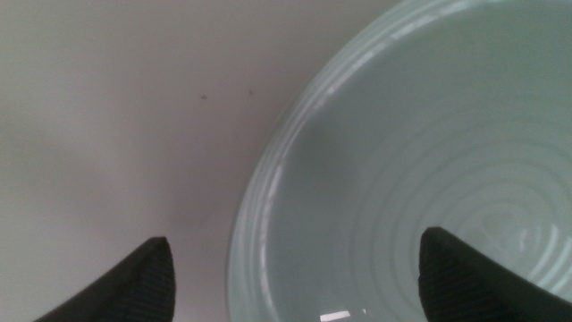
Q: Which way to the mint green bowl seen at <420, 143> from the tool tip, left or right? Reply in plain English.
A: From the hand's current position, the mint green bowl seen at <420, 143> is to the right.
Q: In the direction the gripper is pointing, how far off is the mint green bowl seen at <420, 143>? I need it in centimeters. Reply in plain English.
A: Along the gripper's pointing direction, the mint green bowl seen at <420, 143> lies ahead of the fingertips by 2.8 cm.
